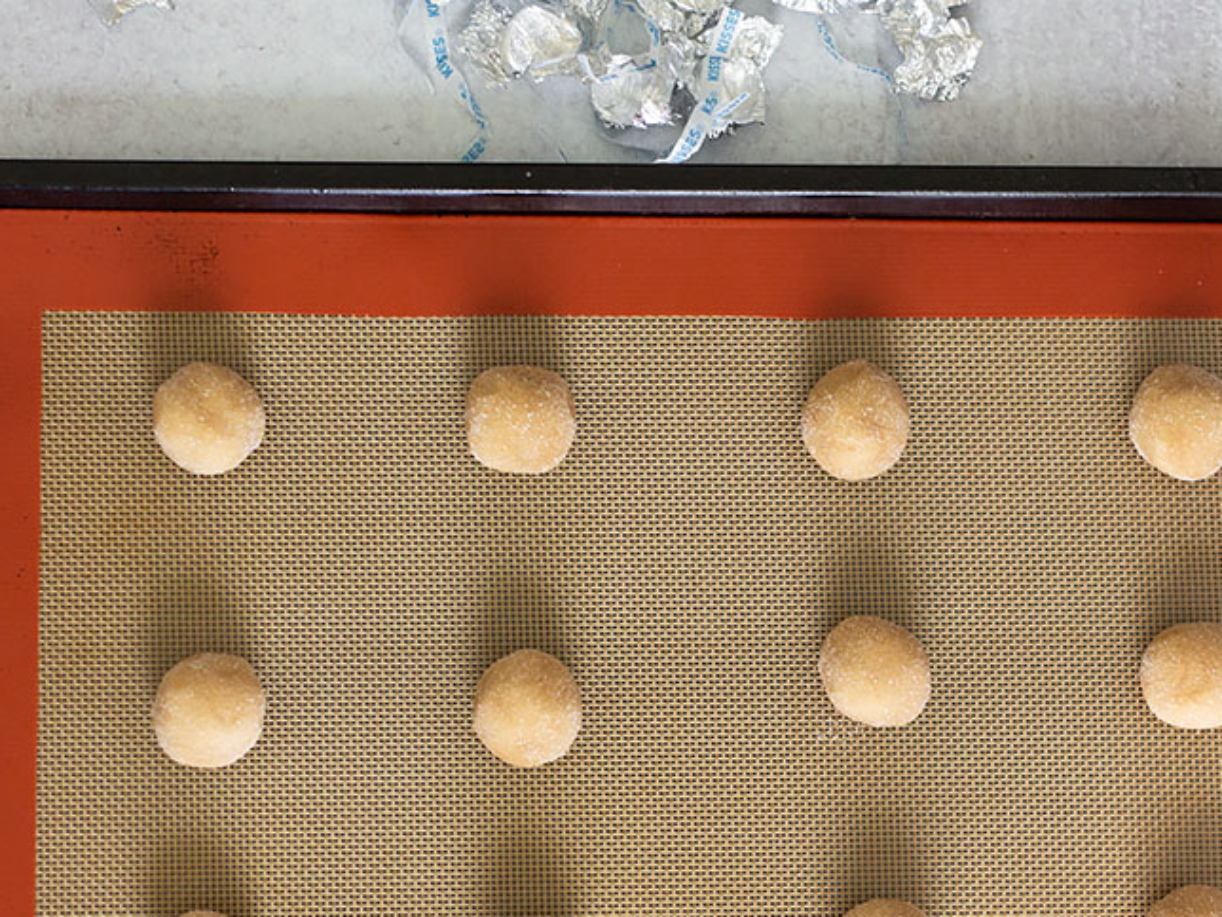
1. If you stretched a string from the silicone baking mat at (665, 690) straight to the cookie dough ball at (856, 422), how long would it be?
8.5cm
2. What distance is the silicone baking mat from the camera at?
47.0cm
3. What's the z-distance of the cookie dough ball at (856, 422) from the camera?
45.4cm
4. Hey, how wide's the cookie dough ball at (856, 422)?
3.0cm
